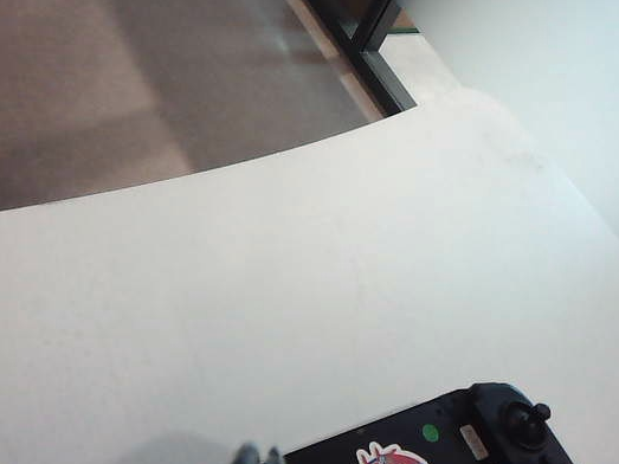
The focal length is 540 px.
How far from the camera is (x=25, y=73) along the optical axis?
123.5 centimetres

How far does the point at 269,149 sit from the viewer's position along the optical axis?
4.559ft

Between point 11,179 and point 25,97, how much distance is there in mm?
224

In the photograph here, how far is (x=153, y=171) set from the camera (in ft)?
4.01

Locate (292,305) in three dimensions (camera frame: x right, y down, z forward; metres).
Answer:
(-0.011, 0.048, 0.348)

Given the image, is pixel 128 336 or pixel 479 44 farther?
pixel 479 44

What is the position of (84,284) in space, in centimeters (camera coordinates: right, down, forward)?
(-12.7, 3.0, 30.3)

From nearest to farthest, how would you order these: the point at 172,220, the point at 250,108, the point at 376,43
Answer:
1. the point at 172,220
2. the point at 250,108
3. the point at 376,43

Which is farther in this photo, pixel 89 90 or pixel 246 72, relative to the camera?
pixel 246 72

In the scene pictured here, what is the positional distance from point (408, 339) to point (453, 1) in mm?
1229

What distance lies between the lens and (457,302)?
405 mm

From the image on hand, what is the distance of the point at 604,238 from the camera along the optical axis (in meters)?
0.52

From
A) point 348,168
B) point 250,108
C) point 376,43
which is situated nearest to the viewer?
point 348,168

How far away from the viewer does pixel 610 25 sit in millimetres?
1030

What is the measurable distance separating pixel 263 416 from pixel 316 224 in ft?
0.48

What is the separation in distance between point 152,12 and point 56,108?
45.0cm

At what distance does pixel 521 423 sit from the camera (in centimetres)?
31.7

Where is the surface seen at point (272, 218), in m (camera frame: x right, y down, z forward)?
(-0.026, -0.010, 0.381)

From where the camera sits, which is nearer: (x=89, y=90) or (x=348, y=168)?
(x=348, y=168)

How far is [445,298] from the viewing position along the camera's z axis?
0.40 meters

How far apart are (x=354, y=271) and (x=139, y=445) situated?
182 mm

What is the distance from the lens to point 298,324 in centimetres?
34.2

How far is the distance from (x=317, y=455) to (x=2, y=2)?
144.0cm
